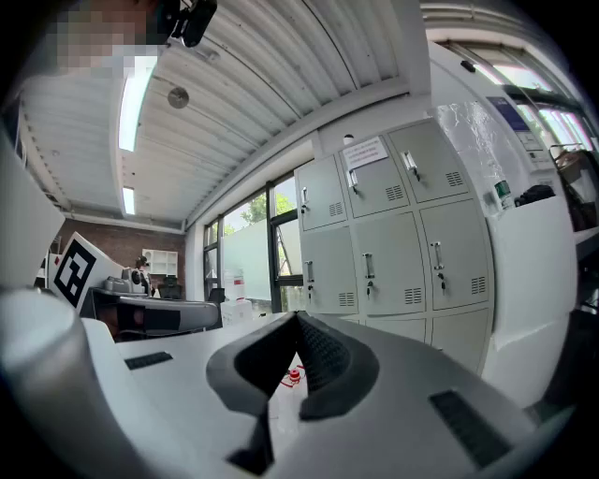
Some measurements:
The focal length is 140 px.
For the surface at [211, 255] versus the lockers located at [393, 233], the deeper object is the surface at [211, 255].
Along the camera's viewing axis, the surface at [293, 178] is 6.3 feet out.
The distance from the camera to the surface at [269, 144] is 5.5 feet.
Subtracting the depth of the surface at [430, 232] from that of the surface at [385, 170] gives 0.4 feet.
Measured from the camera, the surface at [207, 140] is 4.8 feet away.
